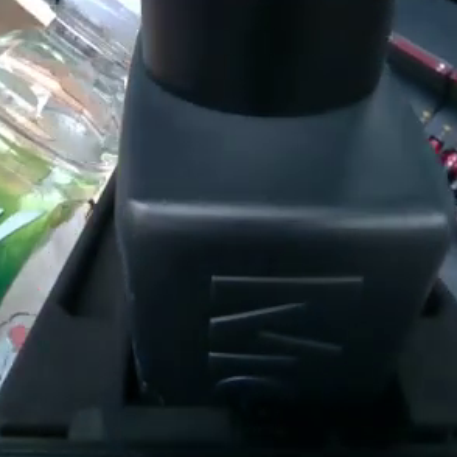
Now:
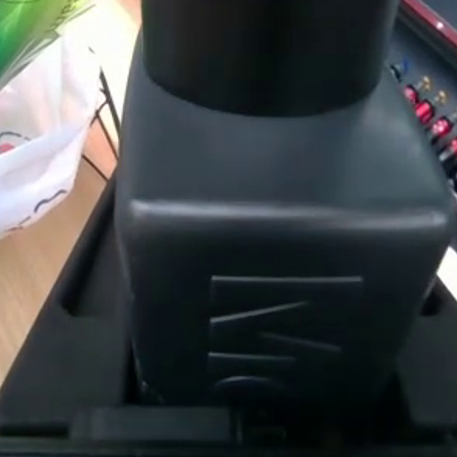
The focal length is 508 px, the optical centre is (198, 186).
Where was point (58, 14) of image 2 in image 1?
[50, 230]
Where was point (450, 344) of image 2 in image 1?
on the gripper
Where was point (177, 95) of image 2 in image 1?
on the gripper
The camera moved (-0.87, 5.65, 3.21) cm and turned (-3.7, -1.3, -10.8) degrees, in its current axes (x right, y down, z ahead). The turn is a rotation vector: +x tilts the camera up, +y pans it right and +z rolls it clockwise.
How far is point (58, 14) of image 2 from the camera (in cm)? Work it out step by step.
In image 1: (50, 230)
Lens distortion: small
With the camera's turn undone = (50, 230) rotated by (3.7, 1.3, 10.8) degrees = (60, 170)
Shift in y = 170 - 14 = 156 px
Pixels from centre = 170 - 186 = -16 px
Depth = (focal length * move down - pixels from centre * move ahead) / shift = (508 * 5.65 - (-16) * 3.21) / 156 = (2870.2 - (-51.36)) / 156 = 2921.56 / 156 = 18.7 cm
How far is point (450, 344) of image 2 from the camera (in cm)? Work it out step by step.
In image 1: it moves with the camera, so can't triangulate
Depth by eye ≈ 7.7 cm
